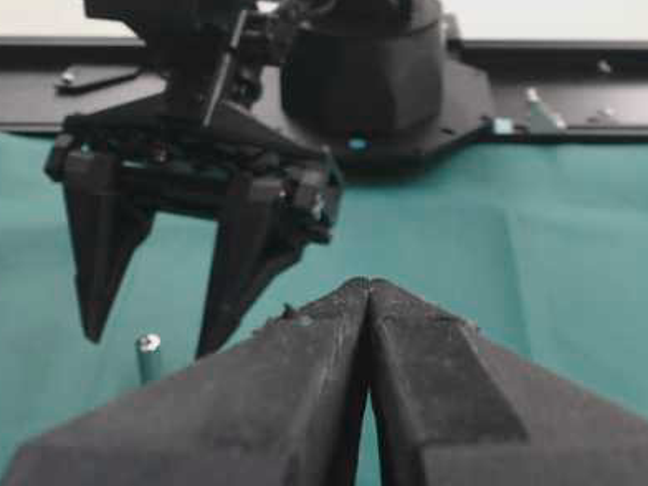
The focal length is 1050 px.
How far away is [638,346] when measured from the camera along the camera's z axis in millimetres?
533

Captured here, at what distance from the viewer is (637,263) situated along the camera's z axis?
0.591m

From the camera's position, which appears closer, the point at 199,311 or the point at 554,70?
the point at 199,311

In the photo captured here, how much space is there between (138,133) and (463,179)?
284 millimetres

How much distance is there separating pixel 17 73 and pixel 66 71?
1.48 inches

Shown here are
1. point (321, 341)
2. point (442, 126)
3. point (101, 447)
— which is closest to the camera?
point (101, 447)

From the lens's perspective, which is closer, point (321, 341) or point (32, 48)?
point (321, 341)

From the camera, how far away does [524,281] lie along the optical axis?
22.62 inches

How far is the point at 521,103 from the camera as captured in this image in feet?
2.516

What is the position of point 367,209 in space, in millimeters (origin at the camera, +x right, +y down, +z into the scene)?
(26, -20, 631)

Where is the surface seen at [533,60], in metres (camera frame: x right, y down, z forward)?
(0.163, -0.143, 0.821)

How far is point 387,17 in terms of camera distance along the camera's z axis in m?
0.649

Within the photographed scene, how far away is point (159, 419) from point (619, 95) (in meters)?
0.759

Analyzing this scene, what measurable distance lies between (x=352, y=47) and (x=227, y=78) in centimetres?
24.3

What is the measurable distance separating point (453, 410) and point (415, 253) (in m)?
0.525

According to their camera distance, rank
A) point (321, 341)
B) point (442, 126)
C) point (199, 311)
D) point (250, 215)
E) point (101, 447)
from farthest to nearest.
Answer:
point (442, 126) → point (199, 311) → point (250, 215) → point (321, 341) → point (101, 447)

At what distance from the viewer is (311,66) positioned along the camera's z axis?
0.660 meters

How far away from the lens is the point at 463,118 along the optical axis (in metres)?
0.688

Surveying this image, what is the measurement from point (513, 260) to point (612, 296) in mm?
59

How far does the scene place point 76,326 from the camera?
53.5 centimetres

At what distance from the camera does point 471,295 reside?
0.564 metres

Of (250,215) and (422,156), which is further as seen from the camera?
(422,156)

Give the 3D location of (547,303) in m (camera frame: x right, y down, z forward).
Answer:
(0.120, 0.032, 0.559)
